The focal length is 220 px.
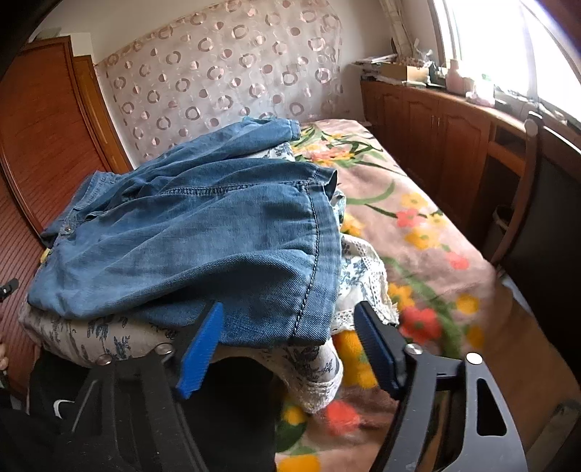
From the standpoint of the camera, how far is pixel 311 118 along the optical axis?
171.4 cm

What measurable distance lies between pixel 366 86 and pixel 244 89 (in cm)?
102.5

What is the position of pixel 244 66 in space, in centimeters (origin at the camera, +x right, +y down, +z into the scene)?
(-36.2, -147.1, 135.2)

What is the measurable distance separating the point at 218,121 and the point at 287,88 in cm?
66.9

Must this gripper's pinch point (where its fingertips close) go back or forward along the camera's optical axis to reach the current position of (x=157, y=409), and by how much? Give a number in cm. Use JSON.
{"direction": "back", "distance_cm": 8.9}

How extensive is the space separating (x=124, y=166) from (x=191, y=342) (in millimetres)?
2387

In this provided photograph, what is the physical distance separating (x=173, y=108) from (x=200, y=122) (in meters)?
0.304

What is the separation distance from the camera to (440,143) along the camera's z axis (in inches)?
33.69

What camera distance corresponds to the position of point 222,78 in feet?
4.598

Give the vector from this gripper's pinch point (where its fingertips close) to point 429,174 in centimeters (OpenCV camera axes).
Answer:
(80.9, -45.1, 91.2)

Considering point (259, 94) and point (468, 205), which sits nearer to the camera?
point (468, 205)

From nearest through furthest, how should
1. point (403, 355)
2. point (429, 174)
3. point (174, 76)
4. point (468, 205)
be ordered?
point (403, 355)
point (468, 205)
point (429, 174)
point (174, 76)

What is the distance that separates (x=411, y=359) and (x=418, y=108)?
1.381m

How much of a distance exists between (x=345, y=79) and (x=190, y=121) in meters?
1.412

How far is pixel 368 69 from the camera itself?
1.300 m

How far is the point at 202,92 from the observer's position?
1.457m

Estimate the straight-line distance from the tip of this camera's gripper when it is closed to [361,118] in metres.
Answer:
2.111

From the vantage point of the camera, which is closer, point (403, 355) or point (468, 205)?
point (403, 355)

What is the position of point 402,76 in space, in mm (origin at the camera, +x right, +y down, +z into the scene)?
(727, -1082, 966)

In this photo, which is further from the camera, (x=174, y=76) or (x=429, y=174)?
(x=174, y=76)

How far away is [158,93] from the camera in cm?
135.3

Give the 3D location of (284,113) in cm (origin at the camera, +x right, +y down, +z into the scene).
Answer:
(-3.0, -115.3, 168.0)

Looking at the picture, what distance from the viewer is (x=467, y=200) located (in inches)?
30.35

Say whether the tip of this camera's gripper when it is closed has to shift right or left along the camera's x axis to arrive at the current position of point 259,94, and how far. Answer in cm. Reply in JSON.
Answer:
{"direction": "left", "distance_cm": 25.0}

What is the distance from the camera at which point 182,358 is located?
6.4 centimetres

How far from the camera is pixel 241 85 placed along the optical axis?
1.477m

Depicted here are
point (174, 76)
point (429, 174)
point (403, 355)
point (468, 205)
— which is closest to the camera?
point (403, 355)
